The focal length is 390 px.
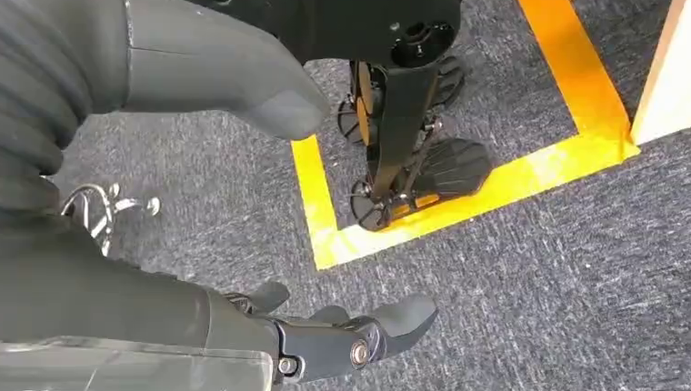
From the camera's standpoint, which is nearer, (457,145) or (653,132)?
(653,132)

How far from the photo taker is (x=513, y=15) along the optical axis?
0.682 meters

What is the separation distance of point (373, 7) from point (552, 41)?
0.506 meters

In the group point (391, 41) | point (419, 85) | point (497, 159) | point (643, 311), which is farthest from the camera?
point (497, 159)

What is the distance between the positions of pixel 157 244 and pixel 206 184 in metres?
0.209

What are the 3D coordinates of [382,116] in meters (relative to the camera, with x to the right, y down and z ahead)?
(0.037, -0.080, 0.406)

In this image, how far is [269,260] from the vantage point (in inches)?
31.85

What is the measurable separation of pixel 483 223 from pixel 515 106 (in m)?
0.195

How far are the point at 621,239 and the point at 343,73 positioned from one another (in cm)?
58.0

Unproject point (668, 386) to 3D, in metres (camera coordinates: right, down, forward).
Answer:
(0.388, 0.230, 0.477)

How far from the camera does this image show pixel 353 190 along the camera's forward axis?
0.721m

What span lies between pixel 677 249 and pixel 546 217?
0.151m

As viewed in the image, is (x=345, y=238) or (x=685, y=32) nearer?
(x=685, y=32)

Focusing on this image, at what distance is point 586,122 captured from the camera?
0.589 meters

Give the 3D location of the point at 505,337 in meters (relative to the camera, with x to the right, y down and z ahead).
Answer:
(0.233, 0.207, 0.572)

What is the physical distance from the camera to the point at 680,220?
51.0 cm

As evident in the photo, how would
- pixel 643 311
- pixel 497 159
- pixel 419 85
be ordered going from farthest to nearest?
pixel 497 159 → pixel 643 311 → pixel 419 85

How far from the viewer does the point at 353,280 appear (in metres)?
0.710

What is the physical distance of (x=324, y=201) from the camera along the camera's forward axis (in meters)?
0.779

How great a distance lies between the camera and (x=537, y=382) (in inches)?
21.23

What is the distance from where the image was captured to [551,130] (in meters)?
0.609

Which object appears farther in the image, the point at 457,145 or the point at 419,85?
the point at 457,145

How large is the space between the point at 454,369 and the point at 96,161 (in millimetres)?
1164
